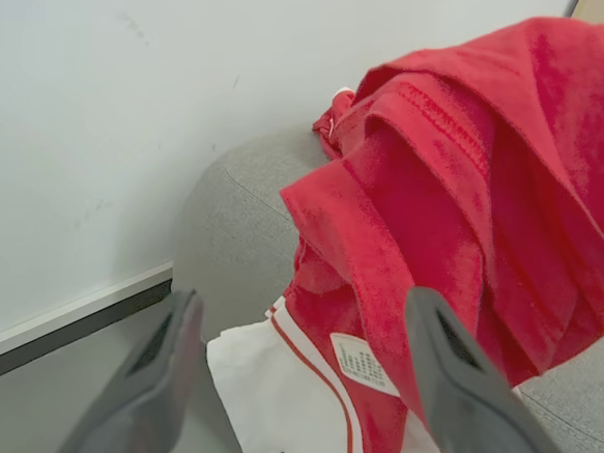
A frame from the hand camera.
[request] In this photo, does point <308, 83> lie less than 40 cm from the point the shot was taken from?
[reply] No
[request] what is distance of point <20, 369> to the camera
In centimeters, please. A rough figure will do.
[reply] 67 cm
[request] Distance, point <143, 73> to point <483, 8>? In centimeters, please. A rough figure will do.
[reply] 86 cm
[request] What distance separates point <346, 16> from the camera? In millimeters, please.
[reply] 825 mm
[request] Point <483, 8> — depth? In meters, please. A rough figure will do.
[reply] 1.16 m
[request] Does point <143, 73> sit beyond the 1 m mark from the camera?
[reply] No
